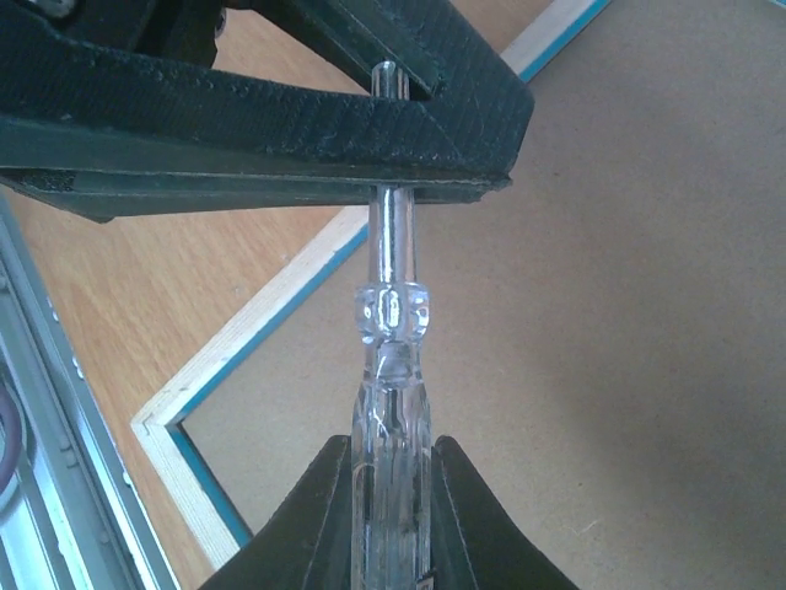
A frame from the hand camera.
wrist view, fingers at the screwdriver at (391, 370), up or down? Answer: up
